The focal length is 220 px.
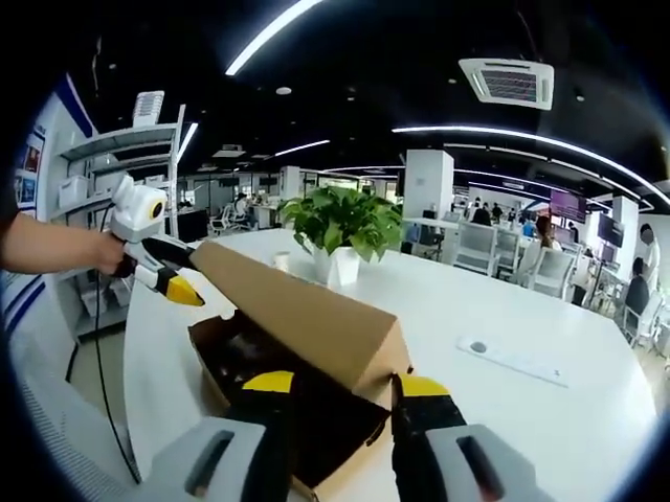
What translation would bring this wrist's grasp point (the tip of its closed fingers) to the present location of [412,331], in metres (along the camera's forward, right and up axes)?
(0.332, 0.142, -0.078)

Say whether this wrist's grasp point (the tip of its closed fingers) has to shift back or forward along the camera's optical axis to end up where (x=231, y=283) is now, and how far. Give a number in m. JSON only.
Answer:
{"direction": "forward", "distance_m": 0.031}

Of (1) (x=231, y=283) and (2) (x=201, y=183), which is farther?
(2) (x=201, y=183)

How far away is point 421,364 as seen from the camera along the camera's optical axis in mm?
354

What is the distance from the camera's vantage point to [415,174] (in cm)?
516.0

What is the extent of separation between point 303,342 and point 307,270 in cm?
71.4

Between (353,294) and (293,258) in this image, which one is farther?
(293,258)

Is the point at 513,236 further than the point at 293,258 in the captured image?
Yes

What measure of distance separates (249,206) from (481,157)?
21.100 ft

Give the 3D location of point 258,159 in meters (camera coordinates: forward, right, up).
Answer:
(5.782, -2.622, 3.420)

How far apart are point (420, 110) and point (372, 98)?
33.64 inches

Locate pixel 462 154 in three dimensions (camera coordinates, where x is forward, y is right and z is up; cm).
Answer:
(476.9, 321.7, 317.9)

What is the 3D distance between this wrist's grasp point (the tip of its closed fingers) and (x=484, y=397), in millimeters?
293

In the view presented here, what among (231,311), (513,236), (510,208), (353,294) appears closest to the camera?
(231,311)

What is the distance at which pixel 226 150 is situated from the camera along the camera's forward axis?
4.771 m

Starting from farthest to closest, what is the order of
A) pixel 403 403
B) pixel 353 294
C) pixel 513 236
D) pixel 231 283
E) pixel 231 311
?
pixel 513 236
pixel 353 294
pixel 231 311
pixel 231 283
pixel 403 403

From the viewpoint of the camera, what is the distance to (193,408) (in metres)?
0.217

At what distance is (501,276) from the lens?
244.7 centimetres

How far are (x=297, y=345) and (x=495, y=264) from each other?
268.0cm

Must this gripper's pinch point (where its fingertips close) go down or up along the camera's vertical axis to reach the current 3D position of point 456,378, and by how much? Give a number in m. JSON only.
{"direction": "down", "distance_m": 0.130}

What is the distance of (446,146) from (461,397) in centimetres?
594.4

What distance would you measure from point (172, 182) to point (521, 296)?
2500mm

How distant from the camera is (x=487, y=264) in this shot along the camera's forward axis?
6.611 ft

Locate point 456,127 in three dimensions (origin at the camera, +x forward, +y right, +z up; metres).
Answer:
(2.951, 2.024, 2.580)

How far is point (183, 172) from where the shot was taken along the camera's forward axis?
186.23 inches

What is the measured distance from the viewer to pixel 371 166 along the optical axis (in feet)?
18.408

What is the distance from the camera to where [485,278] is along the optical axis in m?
0.814
